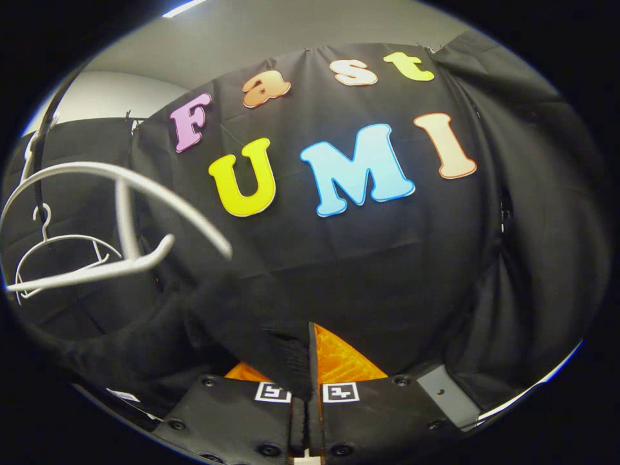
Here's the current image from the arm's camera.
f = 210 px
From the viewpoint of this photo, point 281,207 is 72.0cm away.
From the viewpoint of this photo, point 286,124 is 70.7cm away.
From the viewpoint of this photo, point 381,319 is 67.2cm away.
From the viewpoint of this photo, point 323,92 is 66.9cm away.
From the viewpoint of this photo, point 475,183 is 55.5cm away.
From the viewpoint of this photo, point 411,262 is 63.9cm away.
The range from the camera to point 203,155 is 78.5cm.
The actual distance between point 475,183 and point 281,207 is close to 72.4cm.
